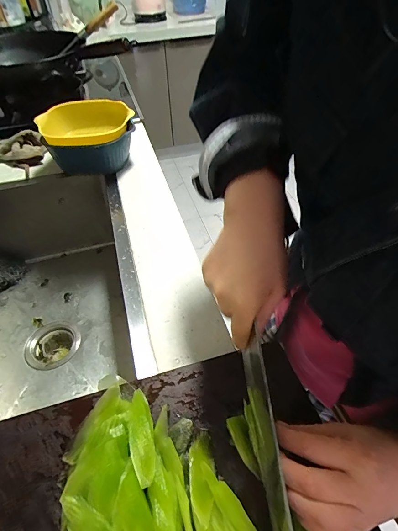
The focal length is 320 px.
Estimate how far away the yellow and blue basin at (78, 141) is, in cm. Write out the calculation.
Opposite edges: (37, 128), (135, 128)
Physical size ≈ 20.9 cm
Size in the image = 135 − 37 = 98 px
Distance = focal length × physical size ÷ size in the image = 320 × 20.9 ÷ 98 = 68.2 cm
